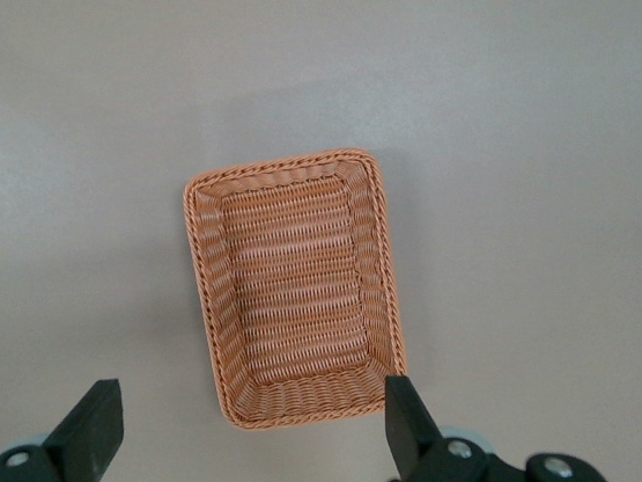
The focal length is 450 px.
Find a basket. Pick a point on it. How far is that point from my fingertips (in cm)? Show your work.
Where the fingertips would meet: at (254, 385), depth ≈ 16.4 cm
Basket: at (289, 236), depth ≈ 60.6 cm
Ahead = object depth - fingertip depth = 60.6 - 16.4 = 44.2 cm
Right of the fingertips ≈ 1.9 cm
Down from the fingertips ≈ -4.0 cm
Straight-line distance = sqrt(ahead^2 + right^2 + down^2) = sqrt(44.2^2 + 1.9^2 + (-4.0)^2) = 44.4 cm
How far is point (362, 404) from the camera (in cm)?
57.6
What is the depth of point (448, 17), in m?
0.569
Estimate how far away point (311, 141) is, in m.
0.593
